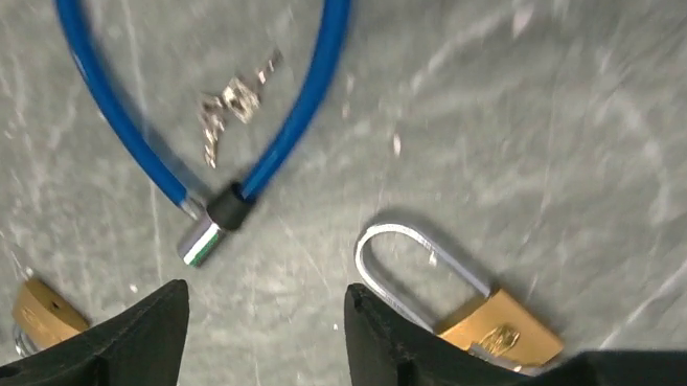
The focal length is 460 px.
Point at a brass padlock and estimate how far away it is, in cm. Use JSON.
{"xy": [493, 328], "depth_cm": 23.9}
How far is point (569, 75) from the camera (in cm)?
19.4
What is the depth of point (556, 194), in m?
0.215
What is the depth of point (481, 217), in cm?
23.2
